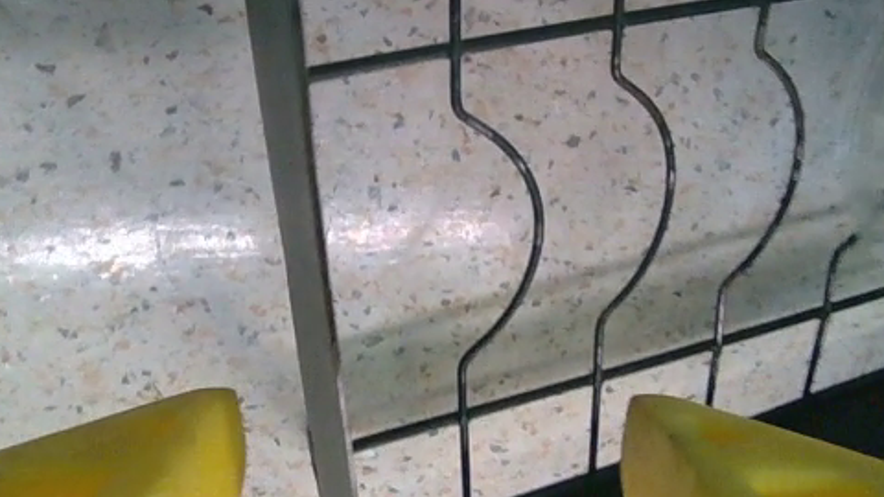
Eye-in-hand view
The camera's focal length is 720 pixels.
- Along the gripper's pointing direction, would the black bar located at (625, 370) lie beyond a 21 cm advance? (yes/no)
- No.
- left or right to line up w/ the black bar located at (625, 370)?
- Right.
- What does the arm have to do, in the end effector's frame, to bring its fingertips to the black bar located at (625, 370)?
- Right by 5.9 cm; down by 8.0 cm; forward by 9.9 cm.
